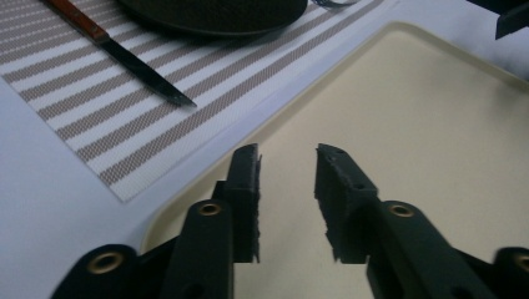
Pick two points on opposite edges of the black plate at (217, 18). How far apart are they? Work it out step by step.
Actual span: about 14.4 cm
Edge pixels: (139, 18), (298, 18)
Span in pixels = 298 - 139 = 159 px
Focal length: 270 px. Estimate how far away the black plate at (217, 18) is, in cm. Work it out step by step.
Depth = focal length * actual span / span in pixels = 270 * 14.4 / 159 = 24.5 cm
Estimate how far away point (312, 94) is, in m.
0.226
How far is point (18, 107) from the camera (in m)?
0.177
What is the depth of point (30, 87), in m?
0.188
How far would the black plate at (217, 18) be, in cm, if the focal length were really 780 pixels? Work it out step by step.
Depth = focal length * actual span / span in pixels = 780 * 14.4 / 159 = 70.6 cm
